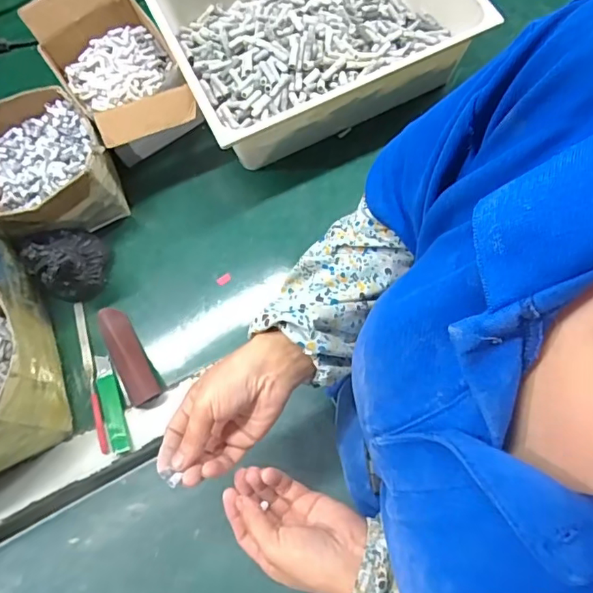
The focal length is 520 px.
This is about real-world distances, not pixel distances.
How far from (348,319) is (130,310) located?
1.049 ft

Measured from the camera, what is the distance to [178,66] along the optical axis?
22.58 inches

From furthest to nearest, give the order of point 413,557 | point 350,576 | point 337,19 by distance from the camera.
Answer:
point 337,19
point 350,576
point 413,557

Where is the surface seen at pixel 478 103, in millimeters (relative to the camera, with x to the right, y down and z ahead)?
(95, -102, 262)

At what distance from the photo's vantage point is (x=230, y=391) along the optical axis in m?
0.40

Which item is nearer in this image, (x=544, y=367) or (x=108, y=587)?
(x=544, y=367)

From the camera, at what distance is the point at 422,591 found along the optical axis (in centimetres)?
27.7

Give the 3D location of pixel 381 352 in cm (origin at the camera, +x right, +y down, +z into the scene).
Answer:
(4.8, 3.0, 29.8)

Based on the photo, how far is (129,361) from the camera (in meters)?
0.58

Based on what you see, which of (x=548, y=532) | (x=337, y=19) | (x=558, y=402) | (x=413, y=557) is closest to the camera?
(x=548, y=532)

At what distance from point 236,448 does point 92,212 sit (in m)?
0.34

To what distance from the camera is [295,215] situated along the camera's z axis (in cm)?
65.0

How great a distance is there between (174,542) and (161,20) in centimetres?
59.1

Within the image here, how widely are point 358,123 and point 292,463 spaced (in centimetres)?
42.6

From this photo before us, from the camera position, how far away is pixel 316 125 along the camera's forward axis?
1.997 feet

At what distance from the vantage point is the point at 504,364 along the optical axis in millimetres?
217

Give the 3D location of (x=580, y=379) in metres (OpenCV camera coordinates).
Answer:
(0.110, 0.031, 0.205)

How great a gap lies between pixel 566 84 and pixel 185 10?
2.025 feet

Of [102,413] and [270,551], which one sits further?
[102,413]

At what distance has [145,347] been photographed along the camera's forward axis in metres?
0.62

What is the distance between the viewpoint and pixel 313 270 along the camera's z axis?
1.389 feet

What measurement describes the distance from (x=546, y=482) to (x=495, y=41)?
2.162 feet

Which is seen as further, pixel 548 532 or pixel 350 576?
pixel 350 576
